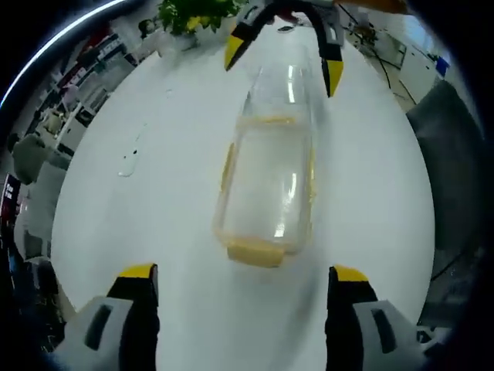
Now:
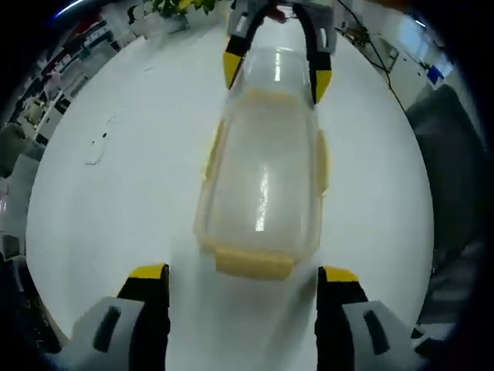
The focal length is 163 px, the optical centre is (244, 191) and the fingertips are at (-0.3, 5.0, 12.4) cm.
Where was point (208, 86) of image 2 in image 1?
[223, 103]
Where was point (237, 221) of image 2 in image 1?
[245, 221]
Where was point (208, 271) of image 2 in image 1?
[223, 263]
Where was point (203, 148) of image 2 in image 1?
[218, 166]
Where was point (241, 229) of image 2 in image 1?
[249, 227]
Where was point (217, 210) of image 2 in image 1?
[230, 212]
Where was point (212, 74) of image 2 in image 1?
[225, 92]
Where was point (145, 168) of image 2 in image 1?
[173, 181]
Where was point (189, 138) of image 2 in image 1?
[208, 157]
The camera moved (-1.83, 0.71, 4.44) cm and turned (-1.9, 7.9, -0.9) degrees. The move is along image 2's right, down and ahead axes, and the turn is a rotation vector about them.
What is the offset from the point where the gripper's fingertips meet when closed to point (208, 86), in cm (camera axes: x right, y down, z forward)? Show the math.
Same point in image 1: (223, 103)
Lens distortion: too large to triangulate
Estimated depth ≈ 20.5 cm
Right of the camera ≈ -5.4 cm
Down from the camera ≈ -15.9 cm
Offset = (right, down, depth) − fingertips = (-5.4, -15.9, 20.5) − (-0.3, 5.0, 12.4) = (-5.1, -20.9, 8.1) cm
Would closing now pinch that exact spot? no
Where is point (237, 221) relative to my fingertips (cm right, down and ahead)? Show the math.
Same point in image 1: (245, 221)
Lens distortion: small
Corrected for the turn = (245, 221) rotated by (1.9, -7.9, 0.9) degrees = (222, 216)
Shift in x = 222 − 237 = -15 px
Pixels from centre = 222 − 244 = -22 px
Depth = (focal length × move right − pixels from centre × move ahead) ÷ shift = (163 × (-1.83) − (-22) × 4.44) ÷ (-15) = (-298.29 − (-97.68)) ÷ (-15) = -200.61 ÷ (-15) = 13.4 cm
Right of the camera = (x − centre x) × depth ÷ focal length = (237 − 244) × 13.4 ÷ 163 = -0.6 cm
Down from the camera = (y − centre y) × depth ÷ focal length = (221 − 191) × 13.4 ÷ 163 = 2.5 cm
Offset = (right, down, depth) − fingertips = (-0.6, 2.5, 13.4) − (-0.3, 5.0, 12.4) = (-0.3, -2.5, 1.0) cm
Would closing now pinch that exact spot? no
